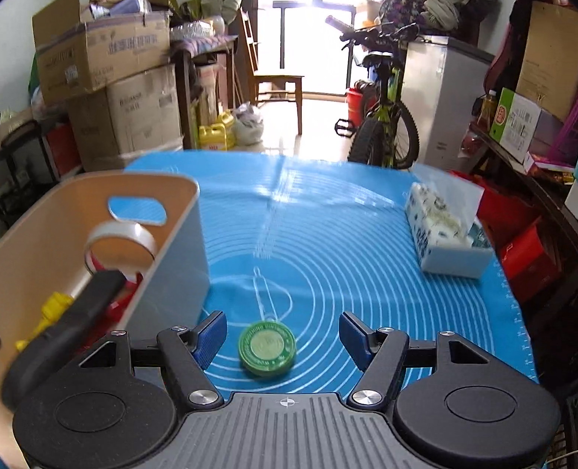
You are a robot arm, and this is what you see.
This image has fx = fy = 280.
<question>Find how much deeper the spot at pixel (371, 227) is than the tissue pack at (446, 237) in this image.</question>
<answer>The spot at pixel (371, 227) is farther from the camera than the tissue pack at (446, 237) by 8.9 centimetres.</answer>
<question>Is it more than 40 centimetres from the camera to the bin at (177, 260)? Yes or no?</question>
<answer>No</answer>
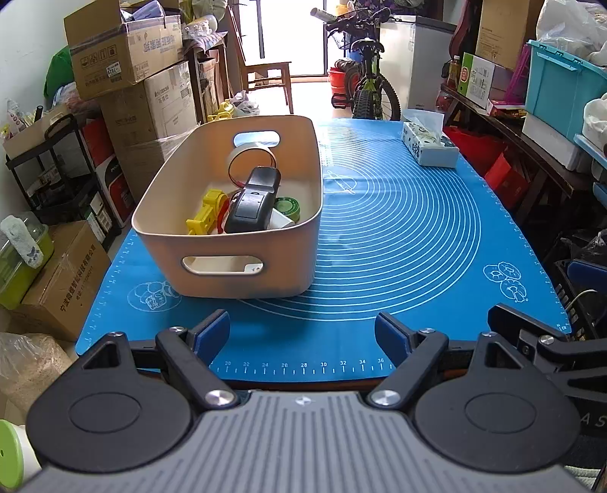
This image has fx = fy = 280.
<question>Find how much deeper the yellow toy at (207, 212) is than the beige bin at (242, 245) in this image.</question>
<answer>The yellow toy at (207, 212) is farther from the camera than the beige bin at (242, 245) by 14.5 centimetres.</answer>
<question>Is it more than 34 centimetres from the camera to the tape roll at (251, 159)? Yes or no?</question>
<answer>Yes</answer>
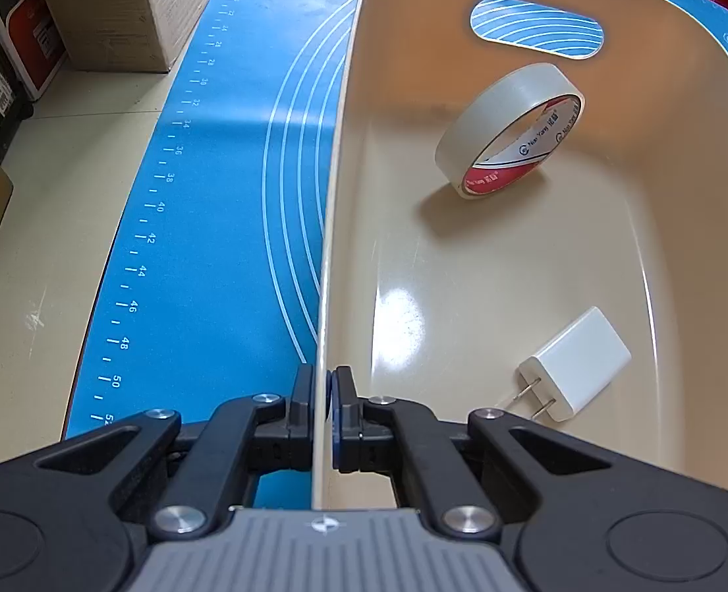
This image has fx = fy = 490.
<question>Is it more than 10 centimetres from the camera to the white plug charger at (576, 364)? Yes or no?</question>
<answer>Yes</answer>
